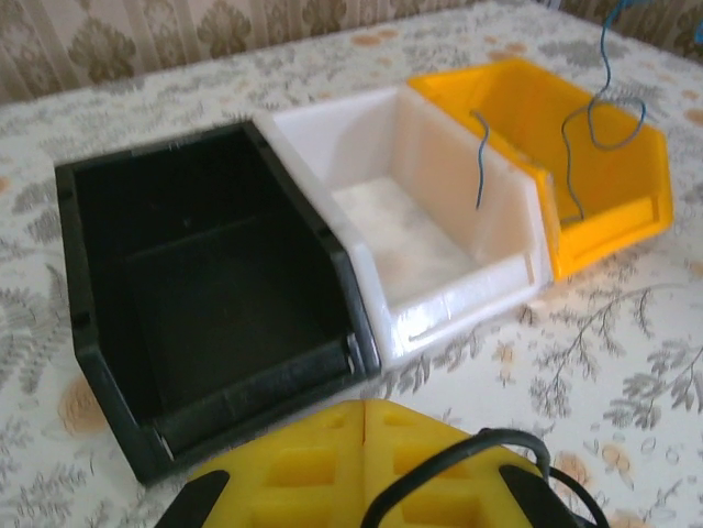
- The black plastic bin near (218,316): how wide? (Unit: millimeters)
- 119mm
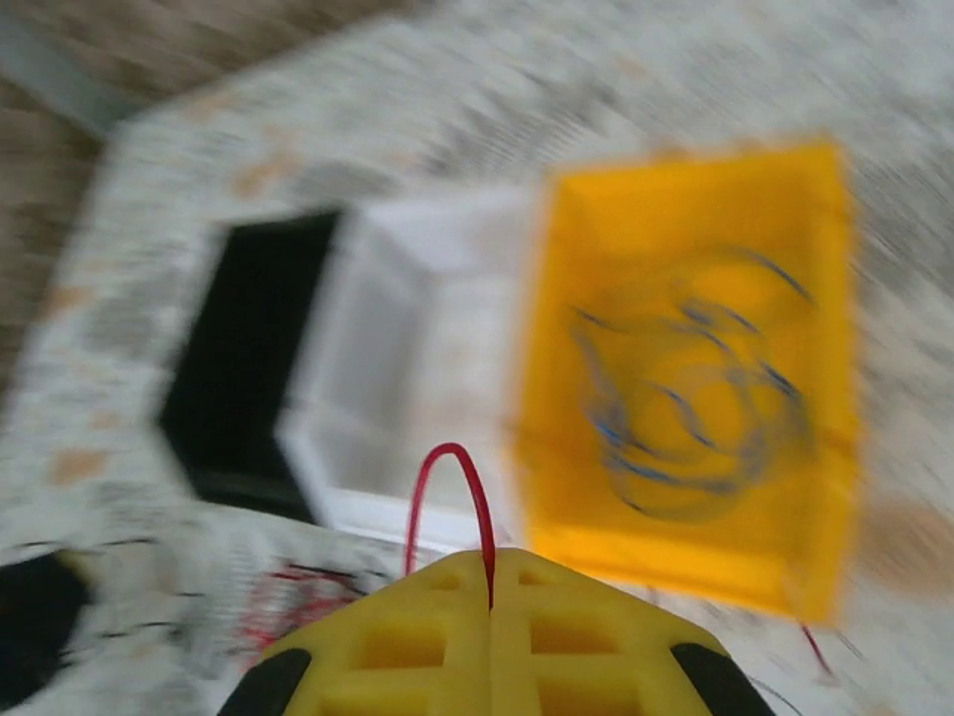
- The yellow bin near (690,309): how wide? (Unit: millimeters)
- 118mm
